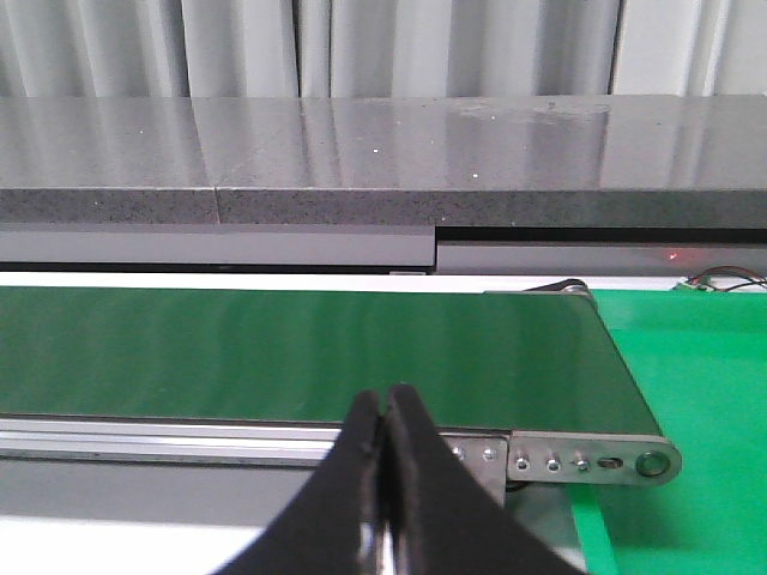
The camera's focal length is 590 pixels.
- Along the approach direction, how far is the bright green tray at (694, 395) past the fingertips?
- ~26.9 cm.
- lateral delta fingertips to the bright green tray at (694, 395)
- Right by 21.8 cm.
